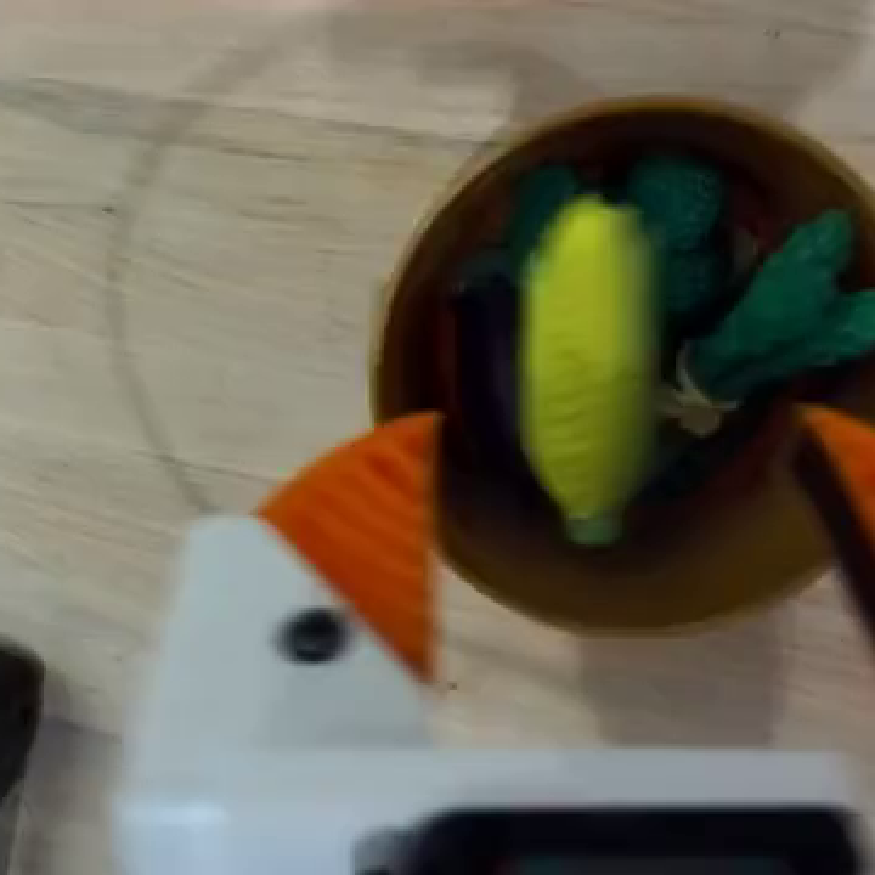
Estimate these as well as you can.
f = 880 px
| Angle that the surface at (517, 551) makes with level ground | 76 deg |
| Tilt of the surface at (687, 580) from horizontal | 78 deg |
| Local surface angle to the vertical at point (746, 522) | 11 deg |
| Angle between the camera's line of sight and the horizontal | 78 deg |
